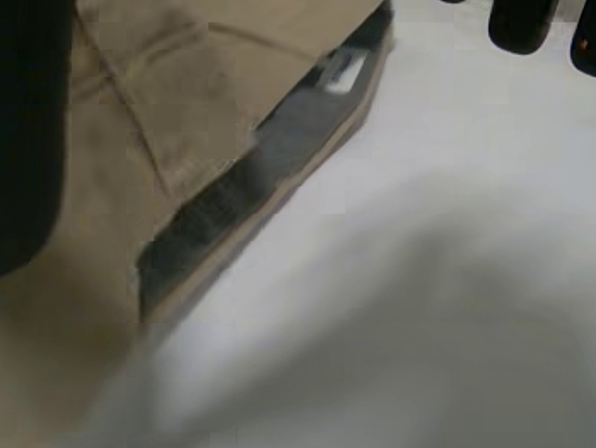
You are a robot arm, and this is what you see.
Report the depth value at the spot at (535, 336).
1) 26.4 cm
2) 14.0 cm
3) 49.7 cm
1
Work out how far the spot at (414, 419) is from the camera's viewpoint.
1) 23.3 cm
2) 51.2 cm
1
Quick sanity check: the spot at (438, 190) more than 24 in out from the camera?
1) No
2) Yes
1
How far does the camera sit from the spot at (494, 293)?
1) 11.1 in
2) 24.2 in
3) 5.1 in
1
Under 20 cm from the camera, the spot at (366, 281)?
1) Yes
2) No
2
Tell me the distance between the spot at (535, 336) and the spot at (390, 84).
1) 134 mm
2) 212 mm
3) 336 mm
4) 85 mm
2
